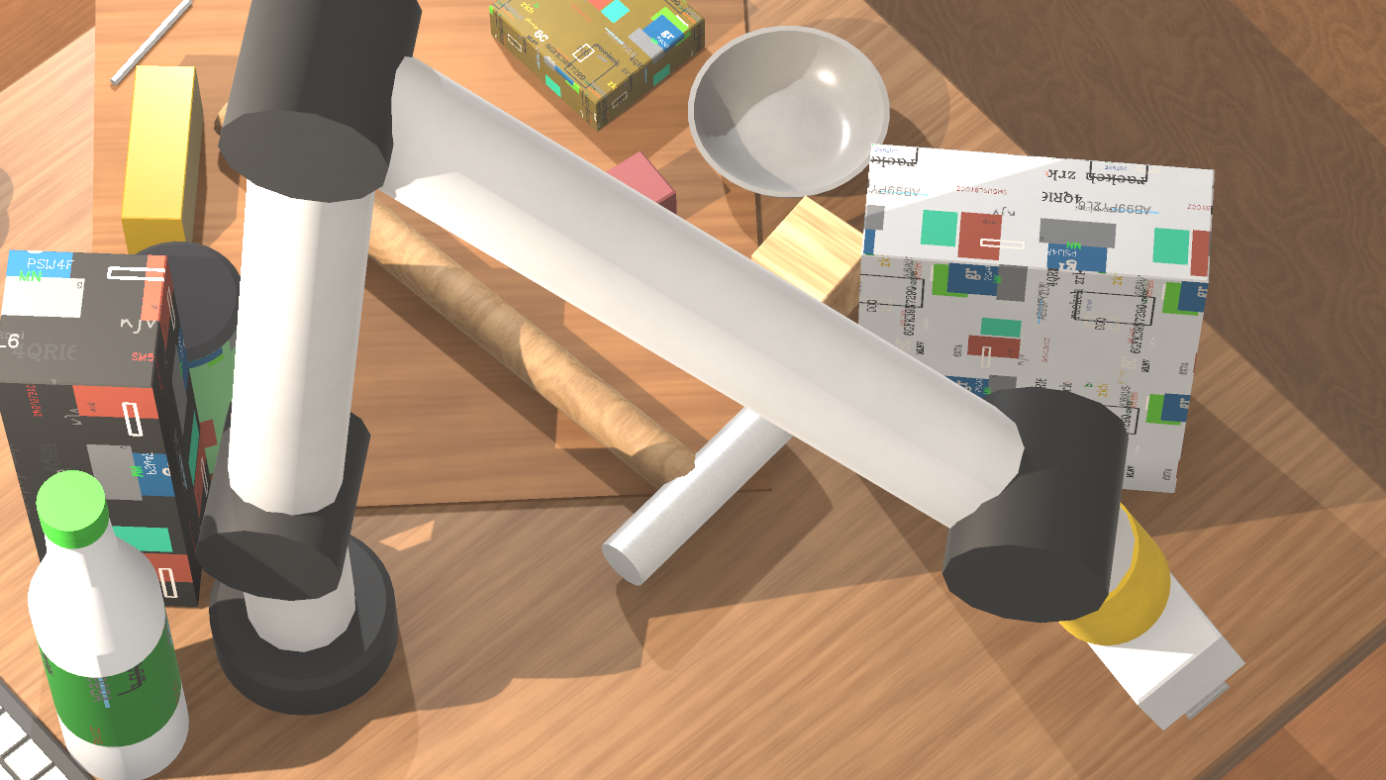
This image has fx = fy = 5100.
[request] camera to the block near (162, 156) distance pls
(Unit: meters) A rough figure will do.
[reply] 2.5
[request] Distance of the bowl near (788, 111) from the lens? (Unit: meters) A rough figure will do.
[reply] 2.6
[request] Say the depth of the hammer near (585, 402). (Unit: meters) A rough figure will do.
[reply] 2.5
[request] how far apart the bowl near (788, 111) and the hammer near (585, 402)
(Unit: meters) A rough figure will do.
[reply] 0.2
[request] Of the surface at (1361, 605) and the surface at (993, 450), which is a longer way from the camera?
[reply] surface at (1361, 605)
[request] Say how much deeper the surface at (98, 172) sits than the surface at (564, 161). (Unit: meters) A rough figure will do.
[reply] 0.6
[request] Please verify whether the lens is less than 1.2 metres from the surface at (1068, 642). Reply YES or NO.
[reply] NO
